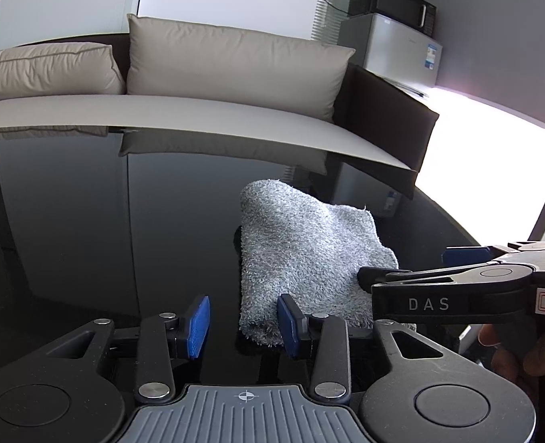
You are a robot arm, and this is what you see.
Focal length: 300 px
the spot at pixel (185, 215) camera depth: 11 inches.
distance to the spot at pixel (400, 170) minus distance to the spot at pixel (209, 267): 15 inches.
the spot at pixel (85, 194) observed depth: 11 inches.
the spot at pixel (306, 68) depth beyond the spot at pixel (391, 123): 6 inches.
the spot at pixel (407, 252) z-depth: 12 inches.
